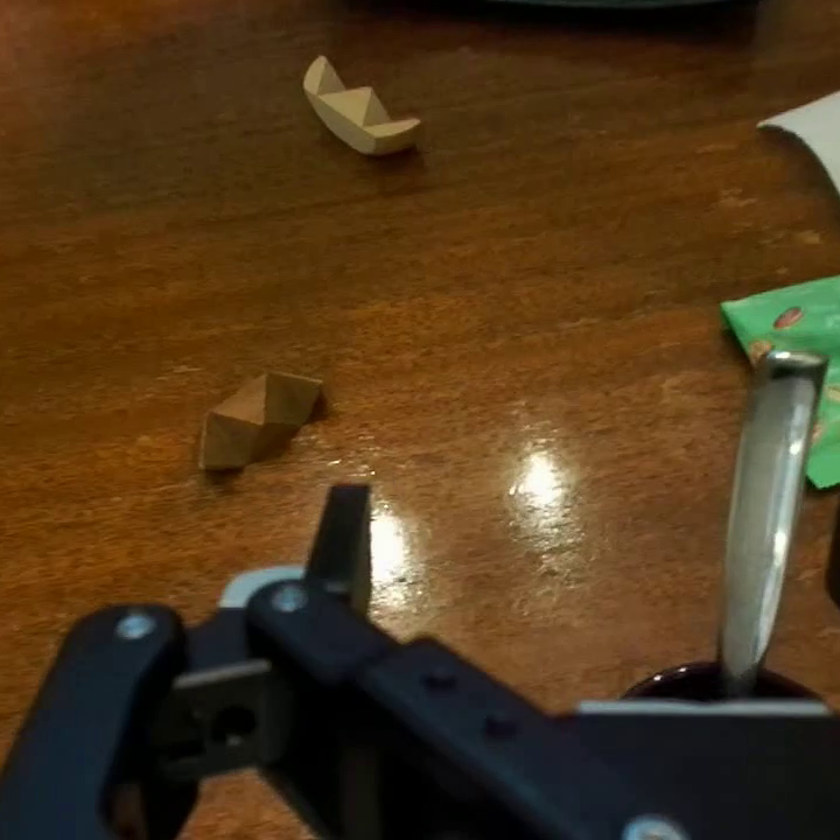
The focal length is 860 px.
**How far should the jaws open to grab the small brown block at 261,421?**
Approximately 2.9cm.

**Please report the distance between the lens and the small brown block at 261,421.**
I'd estimate 36.6cm.

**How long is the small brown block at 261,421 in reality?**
close to 5.9cm

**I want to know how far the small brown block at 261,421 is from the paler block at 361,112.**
Roughly 17.6cm in a straight line.

